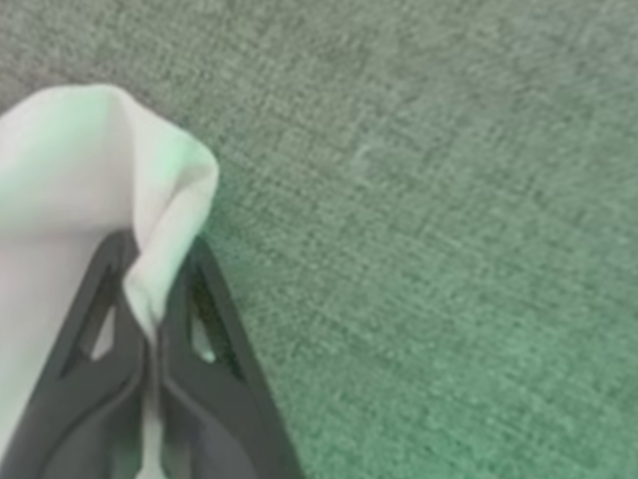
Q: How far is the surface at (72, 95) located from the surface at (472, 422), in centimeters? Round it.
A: Roughly 6 centimeters in a straight line.
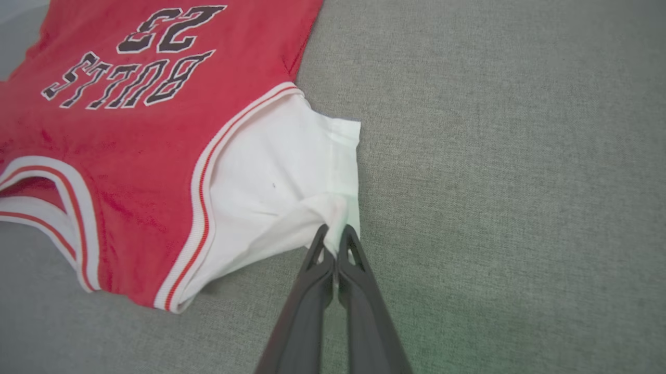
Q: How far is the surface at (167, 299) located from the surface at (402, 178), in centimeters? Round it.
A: Roughly 15 centimeters in a straight line.
